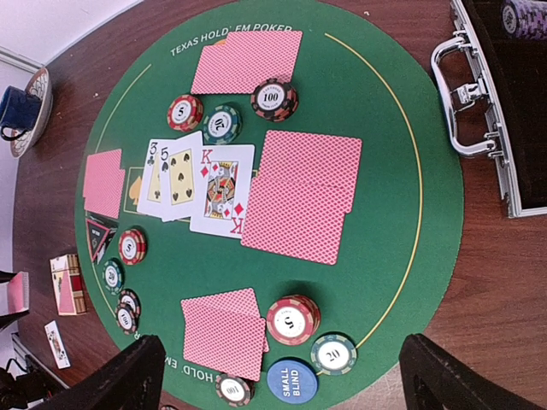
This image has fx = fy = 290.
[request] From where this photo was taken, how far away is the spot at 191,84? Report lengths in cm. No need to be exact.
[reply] 31
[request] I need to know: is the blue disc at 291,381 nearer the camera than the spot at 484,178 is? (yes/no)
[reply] No.
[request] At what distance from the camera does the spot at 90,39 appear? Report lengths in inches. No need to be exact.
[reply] 17
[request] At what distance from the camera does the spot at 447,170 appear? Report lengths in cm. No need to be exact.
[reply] 20
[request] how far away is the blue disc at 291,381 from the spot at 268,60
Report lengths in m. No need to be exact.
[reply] 0.31
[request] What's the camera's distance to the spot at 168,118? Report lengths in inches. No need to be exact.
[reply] 12
